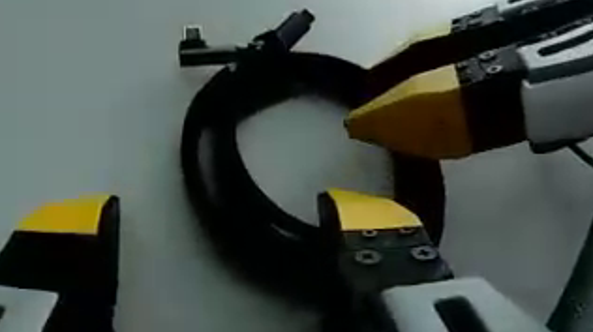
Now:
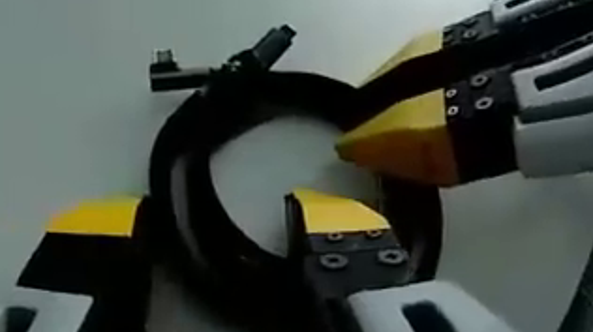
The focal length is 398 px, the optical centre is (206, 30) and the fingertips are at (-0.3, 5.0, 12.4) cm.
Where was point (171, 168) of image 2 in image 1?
[198, 140]
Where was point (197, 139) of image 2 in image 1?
[225, 112]
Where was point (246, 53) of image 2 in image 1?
[270, 34]
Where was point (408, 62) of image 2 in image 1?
[418, 44]
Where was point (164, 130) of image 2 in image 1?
[194, 102]
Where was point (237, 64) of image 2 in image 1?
[261, 44]
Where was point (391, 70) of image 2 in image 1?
[401, 52]
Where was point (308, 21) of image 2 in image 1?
[324, 8]
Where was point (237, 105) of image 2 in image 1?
[260, 83]
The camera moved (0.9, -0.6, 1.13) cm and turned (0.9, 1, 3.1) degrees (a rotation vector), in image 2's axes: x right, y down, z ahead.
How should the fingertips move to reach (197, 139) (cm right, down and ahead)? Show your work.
Same point in image 1: (225, 112)
Lens distortion: small
Corrected for the turn = (225, 112) rotated by (-0.9, -1, -3.1) degrees = (223, 118)
Disparity in x = 223 - 197 = 26 px
Pixels from centre = 223 - 206 = 17 px
Depth = (focal length · move right - pixels from centre · move ahead) / disparity = (398 · 0.9 - 17 · 1.13) / 26 = (358.2 - 19.21) / 26 = 338.99 / 26 = 13.0 cm
Right of the camera = (x - centre x) · depth / focal length = (197 - 206) · 13.0 / 398 = -0.3 cm
Down from the camera = (y - centre y) · depth / focal length = (139 - 30) · 13.0 / 398 = 3.6 cm
From the fingertips = (right, down, depth) - fingertips = (-0.3, 3.6, 13.0) - (-0.3, 5.0, 12.4) = (0.0, -1.4, 0.6) cm
Between the fingers? maybe
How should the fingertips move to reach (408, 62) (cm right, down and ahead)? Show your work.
Same point in image 1: (418, 44)
Lens distortion: too large to triangulate
Estimated depth ≈ 13.7 cm
Right of the camera ≈ 7.7 cm
Down from the camera ≈ 1.2 cm
From the fingertips = (right, down, depth) - fingertips = (7.7, 1.2, 13.7) - (-0.3, 5.0, 12.4) = (8.0, -3.8, 1.3) cm
Between the fingers? no
